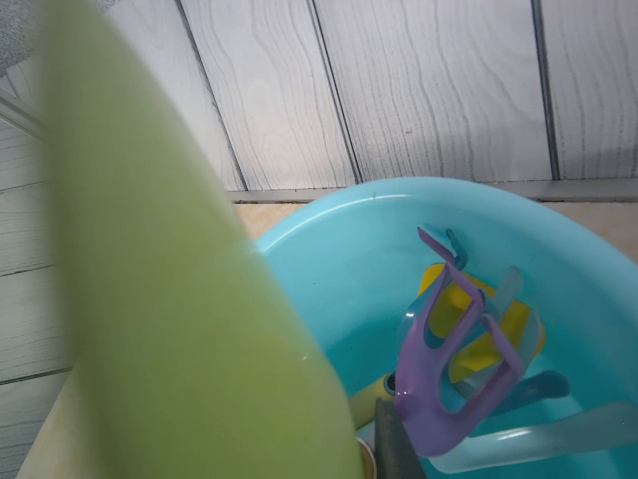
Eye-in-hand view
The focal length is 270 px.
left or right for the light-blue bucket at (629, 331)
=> Right
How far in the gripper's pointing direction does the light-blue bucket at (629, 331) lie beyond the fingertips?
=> About 0.006 metres
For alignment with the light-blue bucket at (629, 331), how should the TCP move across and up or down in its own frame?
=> 0.092 metres right; 0.028 metres up
